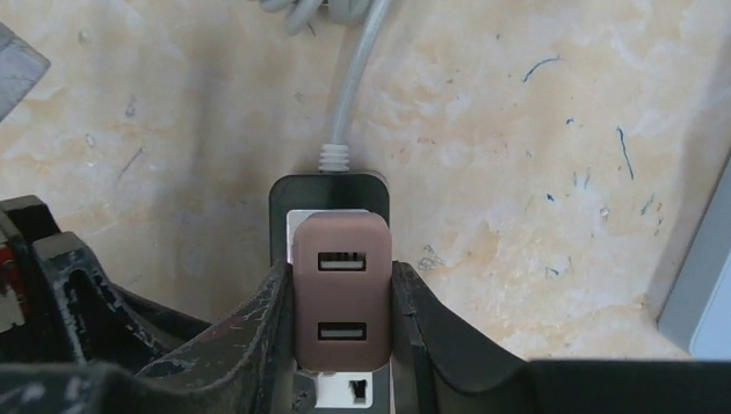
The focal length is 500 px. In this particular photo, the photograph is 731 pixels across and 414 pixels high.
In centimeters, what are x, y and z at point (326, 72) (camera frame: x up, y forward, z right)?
(6.1, 22.6, -1.7)

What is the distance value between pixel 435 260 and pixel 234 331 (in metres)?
0.152

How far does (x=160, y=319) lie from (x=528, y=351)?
16.3cm

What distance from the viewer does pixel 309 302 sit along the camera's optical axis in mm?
127

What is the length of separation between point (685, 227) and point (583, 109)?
0.072 m

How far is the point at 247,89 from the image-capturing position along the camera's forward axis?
0.227 meters

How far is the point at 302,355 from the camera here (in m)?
0.128

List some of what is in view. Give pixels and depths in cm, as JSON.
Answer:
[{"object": "brown plug", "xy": [342, 292], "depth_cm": 12.8}]

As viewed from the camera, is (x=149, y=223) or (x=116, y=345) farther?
(x=149, y=223)

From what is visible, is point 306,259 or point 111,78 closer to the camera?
point 306,259

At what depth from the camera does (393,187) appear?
0.754 ft

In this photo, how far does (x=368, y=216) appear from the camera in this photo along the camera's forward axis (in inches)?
5.19

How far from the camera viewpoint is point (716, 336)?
204 mm

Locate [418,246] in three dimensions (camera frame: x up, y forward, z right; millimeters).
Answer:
(-18, 232, 24)

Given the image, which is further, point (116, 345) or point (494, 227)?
point (494, 227)

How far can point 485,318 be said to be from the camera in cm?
23.4

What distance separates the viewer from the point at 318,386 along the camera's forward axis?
0.208 m

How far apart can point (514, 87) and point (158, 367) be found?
0.194 meters
